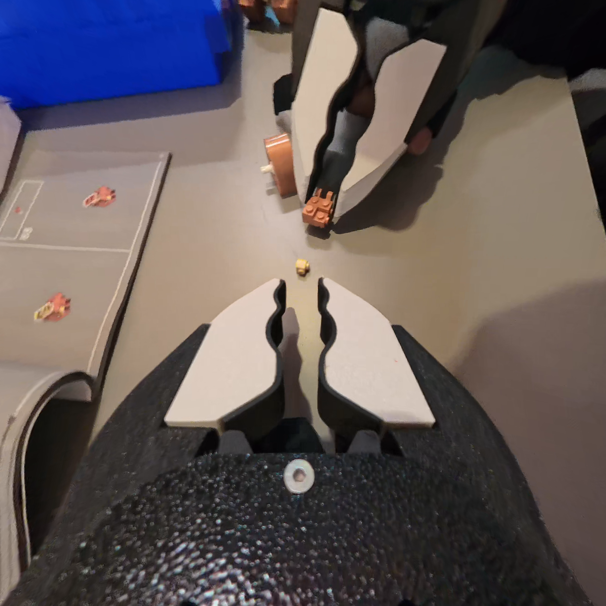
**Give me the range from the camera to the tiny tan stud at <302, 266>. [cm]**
16.9

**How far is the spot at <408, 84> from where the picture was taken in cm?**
12.9

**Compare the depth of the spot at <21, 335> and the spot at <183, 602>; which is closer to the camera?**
spot at <183, 602>

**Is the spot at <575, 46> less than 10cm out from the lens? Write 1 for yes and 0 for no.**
0

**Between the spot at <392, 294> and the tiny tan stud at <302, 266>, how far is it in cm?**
6.3

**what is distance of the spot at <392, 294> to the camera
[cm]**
16.8

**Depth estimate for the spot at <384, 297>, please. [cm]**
16.7

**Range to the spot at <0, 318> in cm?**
17.6

